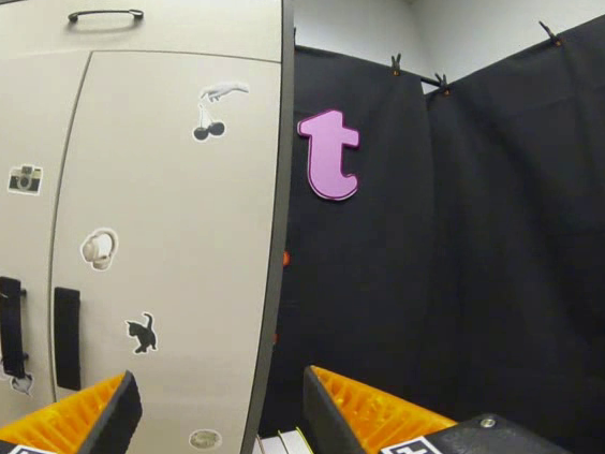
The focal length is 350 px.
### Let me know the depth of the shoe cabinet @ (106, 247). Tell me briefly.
Estimated at 35 cm.

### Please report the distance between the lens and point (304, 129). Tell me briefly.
Point (304, 129) sits about 91 cm away.

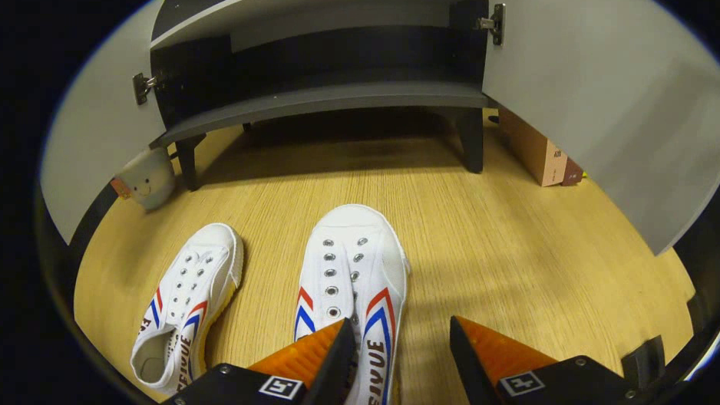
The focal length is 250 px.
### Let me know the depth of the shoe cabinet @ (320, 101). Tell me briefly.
Estimated at 26 cm.

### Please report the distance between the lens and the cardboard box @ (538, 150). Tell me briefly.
The cardboard box @ (538, 150) sits about 28 cm away.

